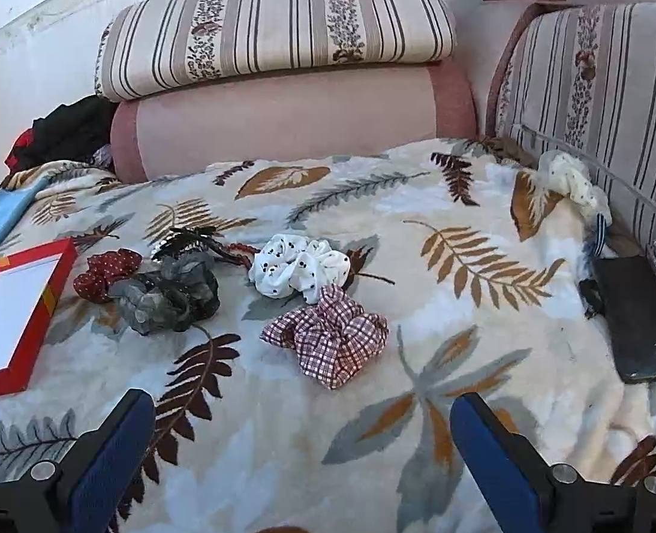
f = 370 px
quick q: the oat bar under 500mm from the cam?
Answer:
I don't see any oat bar in this image.
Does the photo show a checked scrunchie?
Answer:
yes
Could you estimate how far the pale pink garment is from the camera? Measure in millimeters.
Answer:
The camera can't see the pale pink garment from here.
